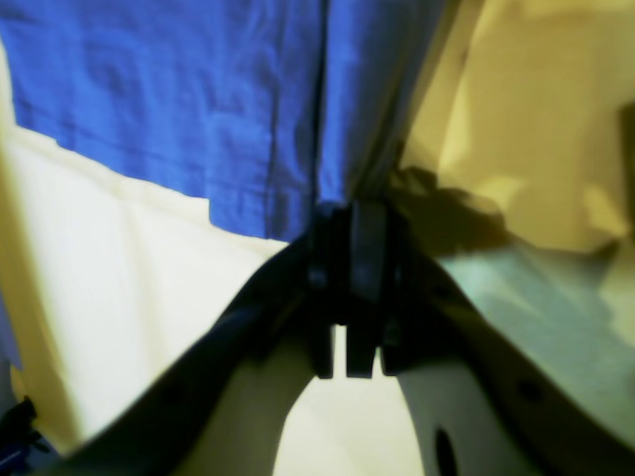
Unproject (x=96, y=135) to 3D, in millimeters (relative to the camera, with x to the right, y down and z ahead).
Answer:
(-105, -49, 204)

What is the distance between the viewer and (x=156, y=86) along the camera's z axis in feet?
0.543

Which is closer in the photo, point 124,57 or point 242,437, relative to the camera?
point 242,437

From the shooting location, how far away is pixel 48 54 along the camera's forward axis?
0.665ft

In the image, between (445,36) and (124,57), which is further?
(124,57)

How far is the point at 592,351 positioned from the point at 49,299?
396mm

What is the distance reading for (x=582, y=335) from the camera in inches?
4.25

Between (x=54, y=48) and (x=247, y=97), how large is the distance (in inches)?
4.70

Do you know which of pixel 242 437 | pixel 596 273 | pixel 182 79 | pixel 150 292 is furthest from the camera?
pixel 150 292

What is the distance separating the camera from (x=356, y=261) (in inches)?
3.60

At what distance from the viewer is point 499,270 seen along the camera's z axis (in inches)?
4.65

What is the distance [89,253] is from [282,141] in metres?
0.201

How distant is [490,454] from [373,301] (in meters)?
0.040

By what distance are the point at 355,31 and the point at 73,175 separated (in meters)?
0.218

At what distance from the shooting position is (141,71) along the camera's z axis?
0.167 m

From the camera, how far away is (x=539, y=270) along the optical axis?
0.110m

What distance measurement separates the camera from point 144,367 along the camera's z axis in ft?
0.964

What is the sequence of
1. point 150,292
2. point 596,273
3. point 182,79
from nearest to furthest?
point 596,273 → point 182,79 → point 150,292

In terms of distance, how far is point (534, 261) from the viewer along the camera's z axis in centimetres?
11.0

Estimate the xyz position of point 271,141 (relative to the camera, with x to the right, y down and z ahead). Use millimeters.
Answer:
(-15, -34, 142)

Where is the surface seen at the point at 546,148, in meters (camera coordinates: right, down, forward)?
(0.059, -0.023, 0.099)

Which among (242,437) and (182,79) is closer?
(242,437)

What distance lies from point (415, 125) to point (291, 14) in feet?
0.163
